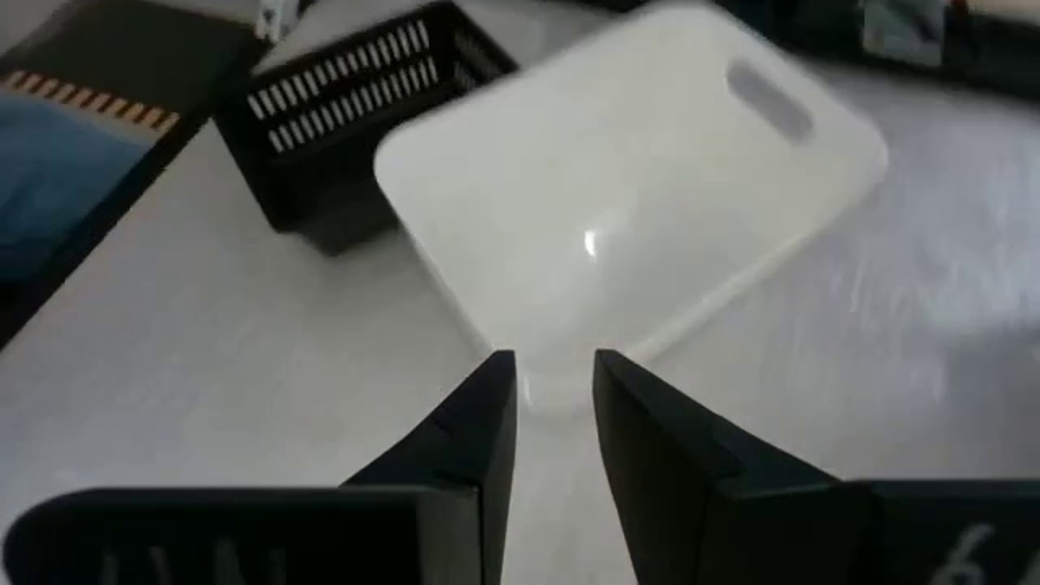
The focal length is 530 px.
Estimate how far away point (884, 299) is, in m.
0.279
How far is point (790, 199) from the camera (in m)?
0.302
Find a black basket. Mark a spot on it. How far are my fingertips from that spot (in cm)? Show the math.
Where the fingertips would meet: pixel (568, 382), depth ≈ 10.9 cm
Black basket: pixel (304, 122), depth ≈ 32.3 cm
Ahead = object depth - fingertip depth = 32.3 - 10.9 = 21.4 cm
Right of the fingertips ≈ -14.1 cm
Down from the fingertips ≈ -12.3 cm
Distance = √(ahead² + right² + down²) = √(21.4² + (-14.1)² + (-12.3)²) = 28.4 cm
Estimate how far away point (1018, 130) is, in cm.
33.0
